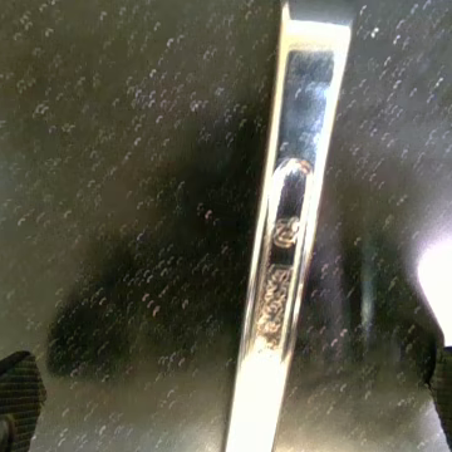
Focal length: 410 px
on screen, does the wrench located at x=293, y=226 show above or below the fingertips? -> above
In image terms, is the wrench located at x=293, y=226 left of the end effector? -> no
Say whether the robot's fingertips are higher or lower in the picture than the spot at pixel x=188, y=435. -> higher
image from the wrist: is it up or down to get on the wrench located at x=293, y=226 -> up
